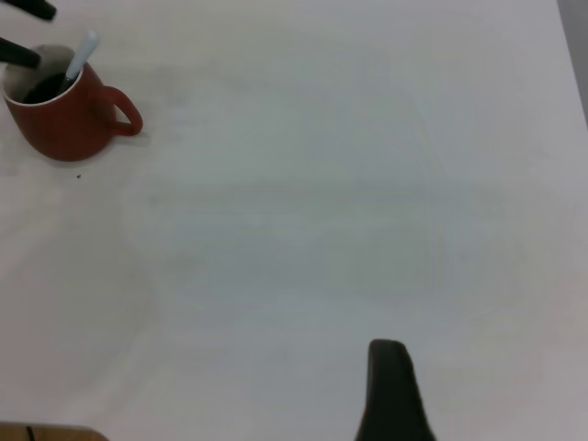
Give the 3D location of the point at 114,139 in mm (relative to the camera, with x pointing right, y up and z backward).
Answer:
(-182, 90, -587)

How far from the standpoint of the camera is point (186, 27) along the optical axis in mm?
664

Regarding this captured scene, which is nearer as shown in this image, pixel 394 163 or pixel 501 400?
pixel 501 400

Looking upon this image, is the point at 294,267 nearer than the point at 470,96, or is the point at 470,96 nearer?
the point at 294,267

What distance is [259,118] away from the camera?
23.43 inches

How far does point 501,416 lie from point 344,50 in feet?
1.359

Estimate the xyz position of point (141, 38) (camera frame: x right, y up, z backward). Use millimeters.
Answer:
(-171, 218, -657)

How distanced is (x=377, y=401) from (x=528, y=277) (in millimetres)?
451

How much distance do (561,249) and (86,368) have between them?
431mm

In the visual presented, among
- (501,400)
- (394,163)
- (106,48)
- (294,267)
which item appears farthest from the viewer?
(106,48)

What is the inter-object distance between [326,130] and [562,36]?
30.2 centimetres

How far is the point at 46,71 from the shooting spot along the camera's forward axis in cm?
56.0

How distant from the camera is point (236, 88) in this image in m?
0.616

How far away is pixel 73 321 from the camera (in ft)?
1.614

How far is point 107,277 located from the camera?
1.679 ft

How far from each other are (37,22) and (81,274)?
0.346 m

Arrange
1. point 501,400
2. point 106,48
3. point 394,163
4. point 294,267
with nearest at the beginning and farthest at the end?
point 501,400, point 294,267, point 394,163, point 106,48

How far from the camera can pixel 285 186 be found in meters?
0.554

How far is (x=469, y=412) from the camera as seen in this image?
44.8 centimetres

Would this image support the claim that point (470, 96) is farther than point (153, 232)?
Yes

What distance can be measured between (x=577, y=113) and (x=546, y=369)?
283 millimetres

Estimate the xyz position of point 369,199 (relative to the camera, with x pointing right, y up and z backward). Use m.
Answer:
(0.079, 0.025, -0.545)

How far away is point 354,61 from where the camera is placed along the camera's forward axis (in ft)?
2.076
